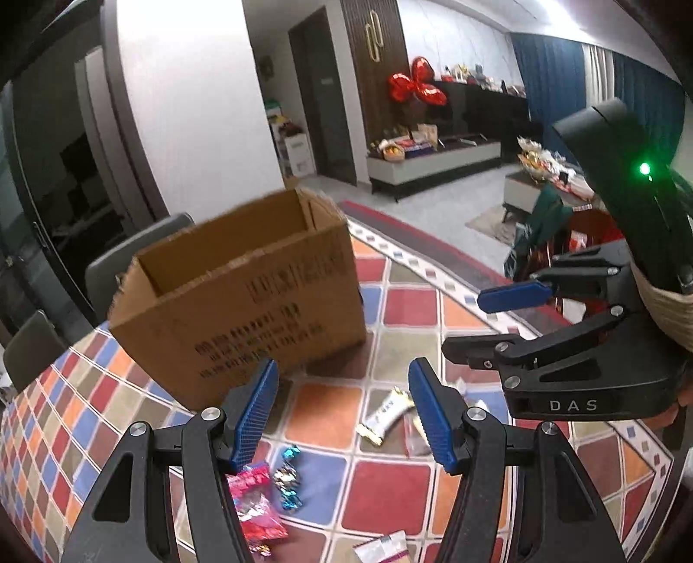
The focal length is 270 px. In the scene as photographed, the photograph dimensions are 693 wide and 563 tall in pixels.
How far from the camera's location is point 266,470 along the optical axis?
0.199 m

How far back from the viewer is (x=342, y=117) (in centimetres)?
232.0

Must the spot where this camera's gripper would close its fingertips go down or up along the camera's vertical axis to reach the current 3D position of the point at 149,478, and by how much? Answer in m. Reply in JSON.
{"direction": "down", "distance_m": 0.017}

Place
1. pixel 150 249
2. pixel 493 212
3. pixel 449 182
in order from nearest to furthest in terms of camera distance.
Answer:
1. pixel 150 249
2. pixel 493 212
3. pixel 449 182

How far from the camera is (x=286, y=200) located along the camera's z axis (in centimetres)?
31.1

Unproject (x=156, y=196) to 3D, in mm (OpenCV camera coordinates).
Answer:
(-849, -448, 934)

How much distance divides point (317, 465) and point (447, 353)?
0.515ft

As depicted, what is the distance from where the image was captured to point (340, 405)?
0.249 m

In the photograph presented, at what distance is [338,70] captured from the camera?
1.839 meters

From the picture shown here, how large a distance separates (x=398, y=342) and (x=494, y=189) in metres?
2.727

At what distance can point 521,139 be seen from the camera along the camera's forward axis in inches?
52.97

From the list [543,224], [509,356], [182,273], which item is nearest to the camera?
[509,356]

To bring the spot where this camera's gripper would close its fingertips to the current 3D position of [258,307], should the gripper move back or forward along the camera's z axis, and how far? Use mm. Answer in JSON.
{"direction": "forward", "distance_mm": 80}

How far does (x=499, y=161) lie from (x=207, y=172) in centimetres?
336.0

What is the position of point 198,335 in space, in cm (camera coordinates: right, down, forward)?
(-12.2, 3.5, 19.9)

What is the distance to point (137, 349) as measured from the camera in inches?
7.00

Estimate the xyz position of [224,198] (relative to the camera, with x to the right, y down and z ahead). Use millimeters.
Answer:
(-573, -467, 1138)

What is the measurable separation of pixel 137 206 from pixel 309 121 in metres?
2.559

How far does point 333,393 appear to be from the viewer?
261 millimetres

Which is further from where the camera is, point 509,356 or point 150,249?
point 150,249

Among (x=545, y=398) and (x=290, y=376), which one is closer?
(x=545, y=398)

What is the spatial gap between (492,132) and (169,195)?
3660 mm

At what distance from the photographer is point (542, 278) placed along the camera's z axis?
0.135 meters

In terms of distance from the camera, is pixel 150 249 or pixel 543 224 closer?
pixel 150 249

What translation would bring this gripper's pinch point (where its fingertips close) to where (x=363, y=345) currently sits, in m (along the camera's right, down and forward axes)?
(0.023, 0.023, 0.169)

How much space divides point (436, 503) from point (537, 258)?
1.571ft

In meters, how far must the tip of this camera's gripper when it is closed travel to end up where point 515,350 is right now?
0.083
